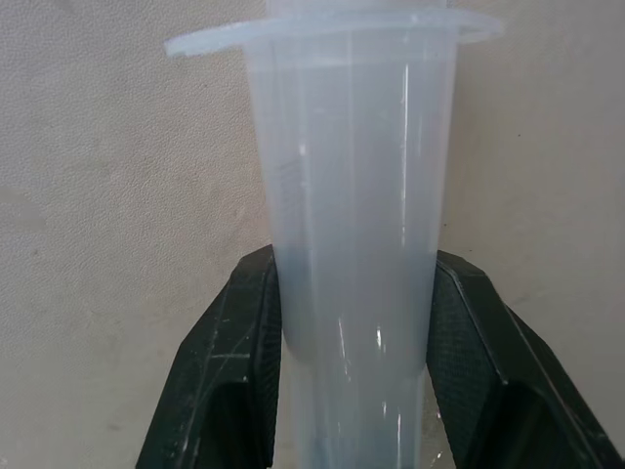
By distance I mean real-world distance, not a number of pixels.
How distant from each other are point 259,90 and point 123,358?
0.101 m

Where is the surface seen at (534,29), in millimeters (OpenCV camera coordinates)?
(52, -49, 90)

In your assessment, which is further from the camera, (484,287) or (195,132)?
(195,132)

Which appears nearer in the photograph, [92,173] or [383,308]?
[383,308]

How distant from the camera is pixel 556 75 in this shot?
0.094m

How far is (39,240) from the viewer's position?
0.358 ft

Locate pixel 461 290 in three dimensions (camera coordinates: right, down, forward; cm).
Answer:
(2.8, 1.0, 7.3)

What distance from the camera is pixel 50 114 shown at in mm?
96

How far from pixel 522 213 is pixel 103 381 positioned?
0.142 metres

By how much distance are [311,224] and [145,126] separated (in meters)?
0.056

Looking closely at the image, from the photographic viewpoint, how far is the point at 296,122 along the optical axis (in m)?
0.069

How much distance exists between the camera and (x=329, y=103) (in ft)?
0.220

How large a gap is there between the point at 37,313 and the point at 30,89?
66mm

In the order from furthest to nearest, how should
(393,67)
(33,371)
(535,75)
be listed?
(33,371) > (535,75) > (393,67)

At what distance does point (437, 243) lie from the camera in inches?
3.19

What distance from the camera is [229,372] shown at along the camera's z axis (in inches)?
2.39

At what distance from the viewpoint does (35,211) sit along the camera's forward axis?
4.15 inches

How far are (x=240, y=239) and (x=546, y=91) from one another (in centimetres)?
8.8

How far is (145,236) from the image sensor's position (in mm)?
110

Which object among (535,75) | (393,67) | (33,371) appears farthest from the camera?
(33,371)

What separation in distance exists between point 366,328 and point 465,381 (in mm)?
20

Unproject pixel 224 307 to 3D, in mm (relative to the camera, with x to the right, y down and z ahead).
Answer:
(-16, 13, 72)
